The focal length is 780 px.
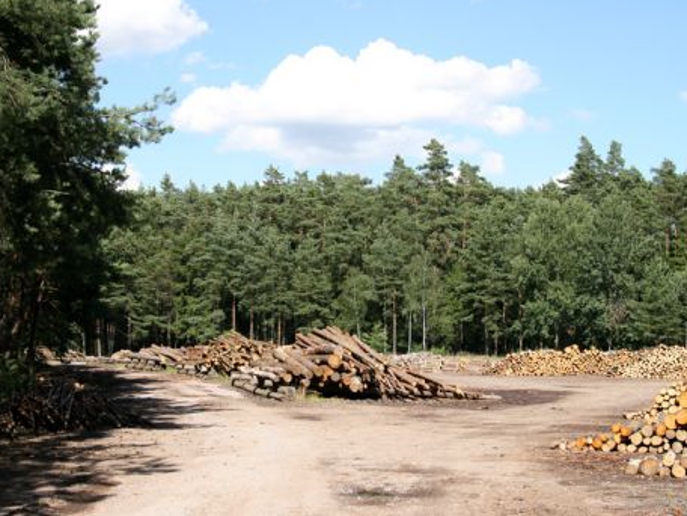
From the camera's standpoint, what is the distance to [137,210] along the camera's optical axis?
20.5m

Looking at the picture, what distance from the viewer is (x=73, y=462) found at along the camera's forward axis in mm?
13443

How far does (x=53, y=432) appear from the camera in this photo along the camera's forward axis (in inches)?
665

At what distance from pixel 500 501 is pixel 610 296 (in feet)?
209

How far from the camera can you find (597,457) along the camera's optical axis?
13.5 m

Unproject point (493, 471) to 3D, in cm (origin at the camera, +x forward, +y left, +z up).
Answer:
(1239, -239, -340)

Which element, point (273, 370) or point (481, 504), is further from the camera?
point (273, 370)

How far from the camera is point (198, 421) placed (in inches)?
776

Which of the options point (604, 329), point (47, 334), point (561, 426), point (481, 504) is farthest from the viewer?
point (604, 329)

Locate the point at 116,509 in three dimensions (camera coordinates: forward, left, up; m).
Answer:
(9.86, 2.83, -3.14)

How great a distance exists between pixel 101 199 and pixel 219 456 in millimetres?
7730

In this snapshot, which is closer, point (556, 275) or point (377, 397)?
point (377, 397)

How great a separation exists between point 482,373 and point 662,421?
34.2 meters

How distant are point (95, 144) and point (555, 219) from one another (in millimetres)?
65643

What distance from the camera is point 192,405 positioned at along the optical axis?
24.1m

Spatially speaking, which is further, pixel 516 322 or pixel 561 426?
pixel 516 322

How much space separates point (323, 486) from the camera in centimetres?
1121

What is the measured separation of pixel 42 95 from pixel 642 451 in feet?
42.1

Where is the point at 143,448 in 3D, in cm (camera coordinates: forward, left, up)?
(1508, 382, -365)

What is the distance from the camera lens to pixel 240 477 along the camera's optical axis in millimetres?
11904

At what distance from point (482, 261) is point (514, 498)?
2771 inches

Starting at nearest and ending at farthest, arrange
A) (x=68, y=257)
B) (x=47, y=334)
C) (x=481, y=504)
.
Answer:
(x=481, y=504), (x=68, y=257), (x=47, y=334)

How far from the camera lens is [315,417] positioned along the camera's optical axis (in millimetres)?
21329
